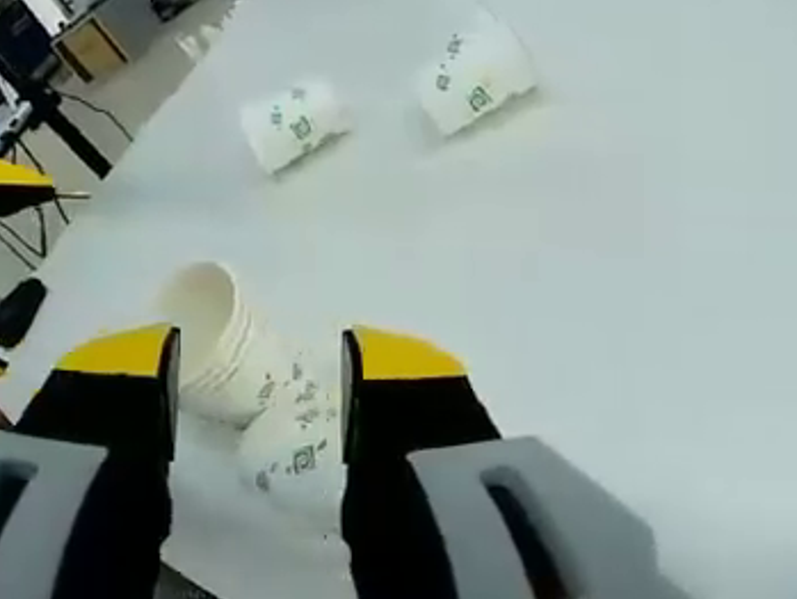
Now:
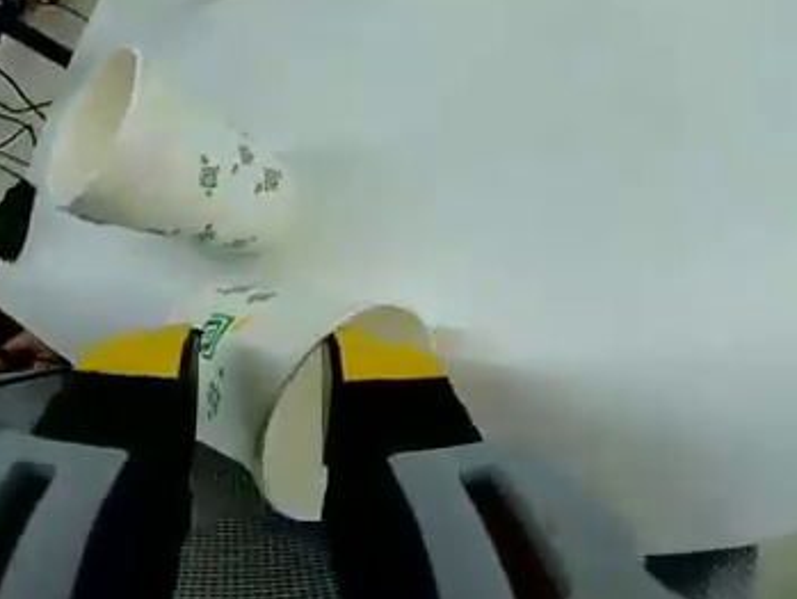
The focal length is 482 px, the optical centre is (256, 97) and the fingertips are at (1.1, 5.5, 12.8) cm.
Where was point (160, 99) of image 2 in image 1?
[255, 338]
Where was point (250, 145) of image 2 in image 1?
[301, 362]
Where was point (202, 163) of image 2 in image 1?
[265, 379]
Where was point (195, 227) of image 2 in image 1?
[240, 421]
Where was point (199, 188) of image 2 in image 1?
[256, 397]
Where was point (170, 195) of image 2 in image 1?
[232, 396]
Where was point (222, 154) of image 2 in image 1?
[281, 371]
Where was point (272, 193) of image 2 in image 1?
[310, 404]
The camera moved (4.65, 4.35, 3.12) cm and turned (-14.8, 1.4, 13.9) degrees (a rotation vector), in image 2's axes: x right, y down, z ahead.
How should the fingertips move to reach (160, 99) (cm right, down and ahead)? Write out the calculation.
In image 1: (255, 338)
Lens distortion: significant, but it mostly cancels in the depth
Corrected for the turn = (255, 338) rotated by (14.8, -1.4, -13.9) degrees = (283, 194)
Shift in x = 283 - 160 = 123 px
Pixels from centre = 283 - 256 = 27 px
Depth = (focal length * move right - pixels from centre * move ahead) / shift = (482 * 4.65 - 27 * 3.12) / 123 = (2241.3 - 84.24) / 123 = 2157.06 / 123 = 17.5 cm
Right of the camera = (x - centre x) * depth / focal length = (160 - 256) * 17.5 / 482 = -3.5 cm
Down from the camera = (y - centre y) * depth / focal length = (99 - 97) * 17.5 / 482 = 0.1 cm
From the fingertips = (right, down, depth) - fingertips = (-3.5, 0.1, 17.5) - (1.1, 5.5, 12.8) = (-4.6, -5.4, 4.7) cm
Is that point where the fingertips would close? no
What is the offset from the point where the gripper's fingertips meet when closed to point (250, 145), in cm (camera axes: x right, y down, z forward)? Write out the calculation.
In image 1: (301, 362)
Lens distortion: too large to triangulate
Depth ≈ 21.2 cm
Right of the camera = (x - centre x) * depth / focal length = (250 - 256) * 21.2 / 482 = -0.3 cm
Down from the camera = (y - centre y) * depth / focal length = (145 - 97) * 21.2 / 482 = 2.1 cm
From the fingertips = (right, down, depth) - fingertips = (-0.3, 2.1, 21.2) - (1.1, 5.5, 12.8) = (-1.4, -3.4, 8.4) cm
Is that point where the fingertips would close? no
